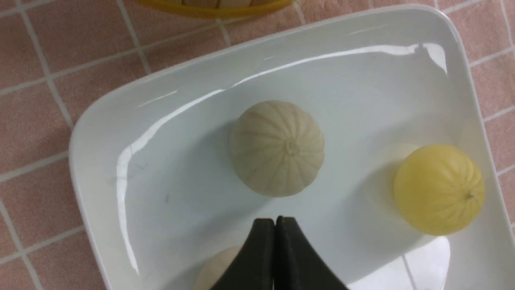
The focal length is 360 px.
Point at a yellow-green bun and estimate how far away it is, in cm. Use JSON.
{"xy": [439, 189], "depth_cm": 20.2}
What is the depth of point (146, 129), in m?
0.195
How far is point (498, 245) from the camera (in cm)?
24.8
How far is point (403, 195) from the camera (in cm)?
21.7
